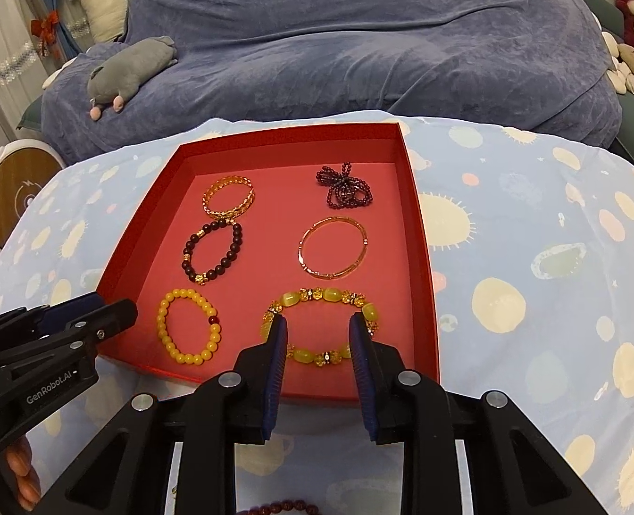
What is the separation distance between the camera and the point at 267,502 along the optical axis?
0.133 metres

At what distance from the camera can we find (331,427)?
159mm

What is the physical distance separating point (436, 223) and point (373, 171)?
0.285 ft

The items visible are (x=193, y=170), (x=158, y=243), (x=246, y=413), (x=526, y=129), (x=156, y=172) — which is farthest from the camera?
(x=526, y=129)

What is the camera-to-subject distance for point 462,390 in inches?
6.23

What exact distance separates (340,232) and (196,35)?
1.317 m

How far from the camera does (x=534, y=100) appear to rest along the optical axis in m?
0.575

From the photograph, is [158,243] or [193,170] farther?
[193,170]

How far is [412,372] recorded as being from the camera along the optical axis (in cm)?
8.0

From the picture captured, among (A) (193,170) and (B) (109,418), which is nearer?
(B) (109,418)

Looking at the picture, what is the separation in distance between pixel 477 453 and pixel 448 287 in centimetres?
15.8

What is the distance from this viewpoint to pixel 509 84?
0.577 meters

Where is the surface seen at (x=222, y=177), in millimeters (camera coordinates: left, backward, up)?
(109, -315, 91)

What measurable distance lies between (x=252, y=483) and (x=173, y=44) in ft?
4.788

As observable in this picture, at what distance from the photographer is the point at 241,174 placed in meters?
0.312

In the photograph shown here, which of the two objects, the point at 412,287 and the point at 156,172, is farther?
the point at 156,172

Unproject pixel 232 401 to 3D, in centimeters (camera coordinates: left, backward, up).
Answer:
(2.3, -7.2, -4.0)

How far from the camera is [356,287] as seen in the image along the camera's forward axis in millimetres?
214

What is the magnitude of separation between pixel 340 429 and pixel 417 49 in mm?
914

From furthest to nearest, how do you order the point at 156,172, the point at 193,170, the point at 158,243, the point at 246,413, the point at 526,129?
the point at 526,129
the point at 156,172
the point at 193,170
the point at 158,243
the point at 246,413

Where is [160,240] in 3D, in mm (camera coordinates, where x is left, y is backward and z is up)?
(159, -266, 16)

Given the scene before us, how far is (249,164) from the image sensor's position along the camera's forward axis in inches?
12.11

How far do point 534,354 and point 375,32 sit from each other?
104.5 centimetres
